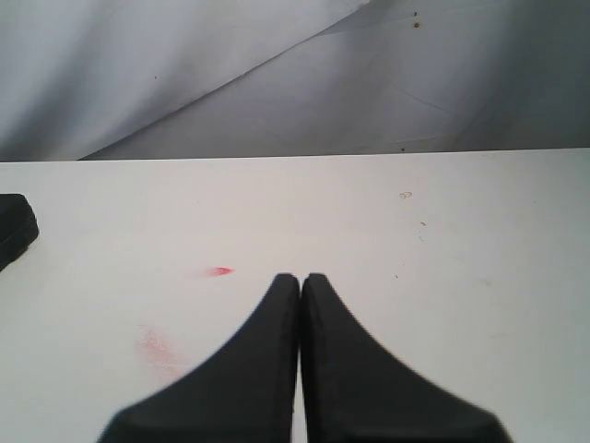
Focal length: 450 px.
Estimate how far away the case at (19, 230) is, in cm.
49.3
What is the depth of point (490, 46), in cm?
88.3
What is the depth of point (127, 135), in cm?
103.2
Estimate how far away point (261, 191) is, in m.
0.604
